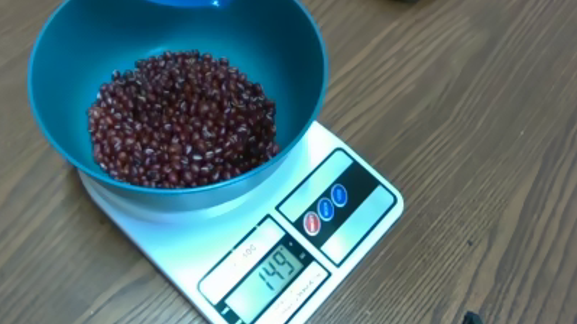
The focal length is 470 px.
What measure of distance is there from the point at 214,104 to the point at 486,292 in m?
0.217

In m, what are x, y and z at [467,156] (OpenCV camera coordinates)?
(0.134, -0.003, 0.375)

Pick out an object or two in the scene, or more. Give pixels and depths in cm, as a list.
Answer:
- display [272, 274]: 29.4 cm
- bowl [57, 81]: 26.9 cm
- scale [355, 197]: 32.6 cm

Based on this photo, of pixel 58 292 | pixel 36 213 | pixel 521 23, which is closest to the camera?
pixel 58 292

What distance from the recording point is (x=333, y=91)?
1.287ft

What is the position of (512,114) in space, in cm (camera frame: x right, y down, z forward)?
(17.7, -3.7, 40.0)

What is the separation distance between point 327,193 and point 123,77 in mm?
161

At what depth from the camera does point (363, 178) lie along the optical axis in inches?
13.13

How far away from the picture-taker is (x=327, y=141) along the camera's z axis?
342 millimetres

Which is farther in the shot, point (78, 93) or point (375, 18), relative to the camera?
point (375, 18)

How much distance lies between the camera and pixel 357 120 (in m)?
0.381

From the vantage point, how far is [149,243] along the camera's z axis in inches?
11.33

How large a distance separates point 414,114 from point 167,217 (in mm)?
215

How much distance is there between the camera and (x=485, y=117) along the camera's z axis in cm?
39.5

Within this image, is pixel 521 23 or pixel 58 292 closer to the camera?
pixel 58 292

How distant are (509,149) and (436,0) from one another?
0.162 metres

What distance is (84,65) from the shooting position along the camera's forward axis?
29.7 cm

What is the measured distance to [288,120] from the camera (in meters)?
0.307
